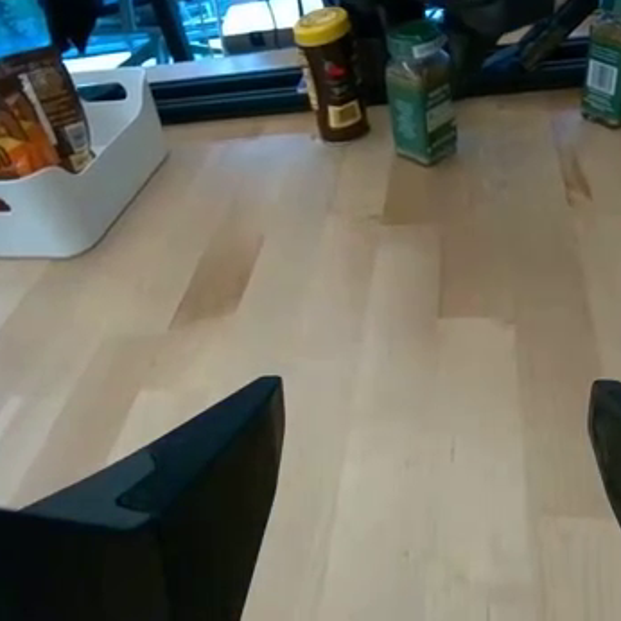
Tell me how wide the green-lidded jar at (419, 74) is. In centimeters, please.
5.1 centimeters
